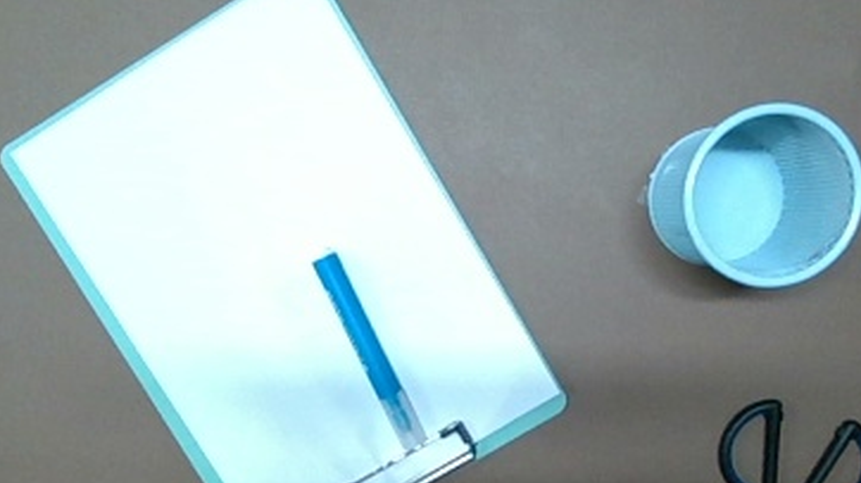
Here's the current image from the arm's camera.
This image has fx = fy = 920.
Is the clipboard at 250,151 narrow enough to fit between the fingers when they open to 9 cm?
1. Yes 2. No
2
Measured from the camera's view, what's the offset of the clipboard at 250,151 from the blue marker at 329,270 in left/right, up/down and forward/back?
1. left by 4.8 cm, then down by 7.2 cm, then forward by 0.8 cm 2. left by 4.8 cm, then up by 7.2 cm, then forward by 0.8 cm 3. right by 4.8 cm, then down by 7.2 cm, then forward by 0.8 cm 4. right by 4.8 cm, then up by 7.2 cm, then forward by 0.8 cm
2
